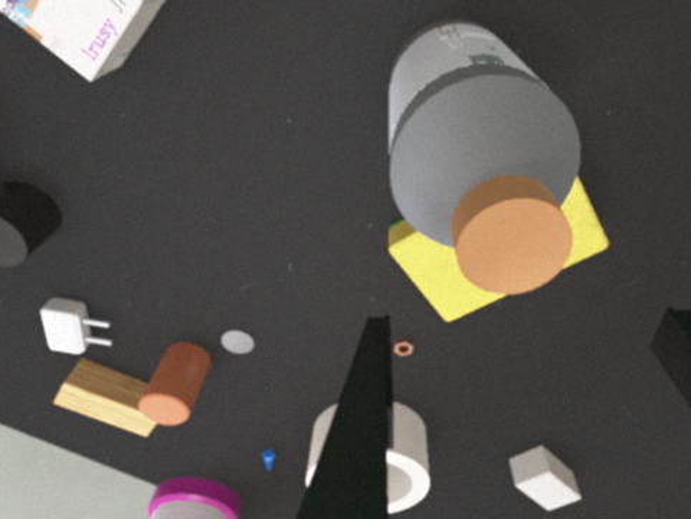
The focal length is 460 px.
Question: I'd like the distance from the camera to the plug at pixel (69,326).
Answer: 341 millimeters

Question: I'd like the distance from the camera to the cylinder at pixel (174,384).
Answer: 334 millimeters

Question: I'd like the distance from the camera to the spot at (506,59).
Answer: 151 millimeters

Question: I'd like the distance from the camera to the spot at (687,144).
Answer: 241 millimeters

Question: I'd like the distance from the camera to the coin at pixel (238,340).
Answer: 358 millimeters

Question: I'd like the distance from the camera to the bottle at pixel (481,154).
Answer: 124 millimeters

